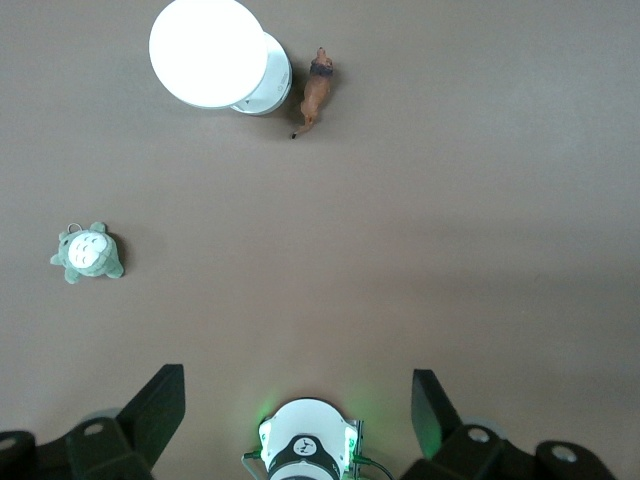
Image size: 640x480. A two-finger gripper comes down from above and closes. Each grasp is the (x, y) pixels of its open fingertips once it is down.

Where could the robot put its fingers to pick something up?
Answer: [[298, 89], [332, 101]]

